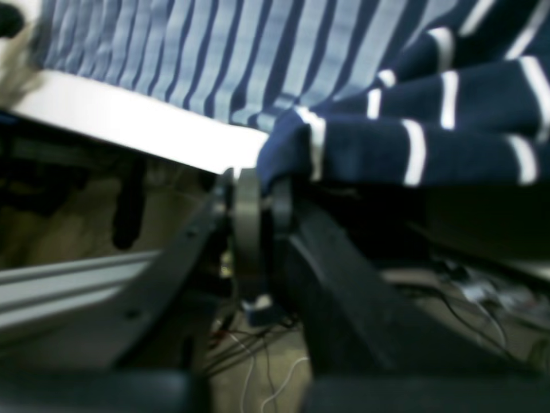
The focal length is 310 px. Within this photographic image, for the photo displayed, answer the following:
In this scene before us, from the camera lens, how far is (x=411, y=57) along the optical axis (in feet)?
0.614

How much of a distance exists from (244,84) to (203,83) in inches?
1.68

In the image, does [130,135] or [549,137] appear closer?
[549,137]

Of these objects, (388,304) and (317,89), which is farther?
(317,89)

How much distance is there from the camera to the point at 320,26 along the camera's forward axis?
22.5cm

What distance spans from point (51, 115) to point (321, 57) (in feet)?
1.168

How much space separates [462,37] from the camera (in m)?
0.181

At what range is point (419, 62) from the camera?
0.186 metres

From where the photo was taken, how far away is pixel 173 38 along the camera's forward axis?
11.34 inches

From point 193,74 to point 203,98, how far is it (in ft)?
0.085

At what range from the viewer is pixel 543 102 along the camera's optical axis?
15.6 centimetres

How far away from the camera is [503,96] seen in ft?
0.538

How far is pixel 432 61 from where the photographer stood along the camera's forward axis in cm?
18.4

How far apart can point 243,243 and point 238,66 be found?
8.07 inches

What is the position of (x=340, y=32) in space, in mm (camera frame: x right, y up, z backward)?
(45, 120, -220)

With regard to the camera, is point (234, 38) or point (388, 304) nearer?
point (388, 304)

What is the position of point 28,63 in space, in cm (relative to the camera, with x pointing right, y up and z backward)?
(-33.4, 19.3, -40.5)

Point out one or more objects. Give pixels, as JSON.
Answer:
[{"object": "t-shirt", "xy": [406, 143]}]
